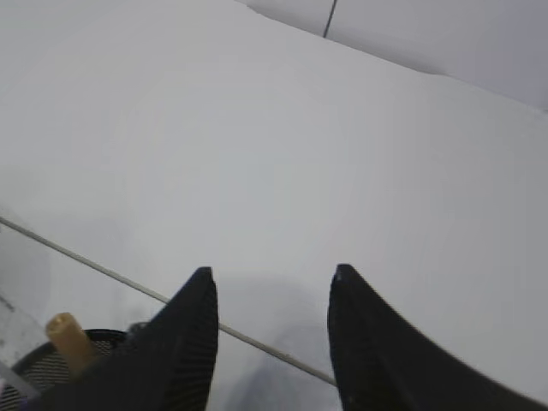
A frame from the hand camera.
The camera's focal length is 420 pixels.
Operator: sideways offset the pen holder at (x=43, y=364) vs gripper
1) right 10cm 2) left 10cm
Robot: 2)
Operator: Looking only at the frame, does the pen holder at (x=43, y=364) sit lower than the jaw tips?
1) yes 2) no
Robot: 1)
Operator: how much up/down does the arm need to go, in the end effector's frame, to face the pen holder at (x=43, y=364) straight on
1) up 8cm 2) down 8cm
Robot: 2)
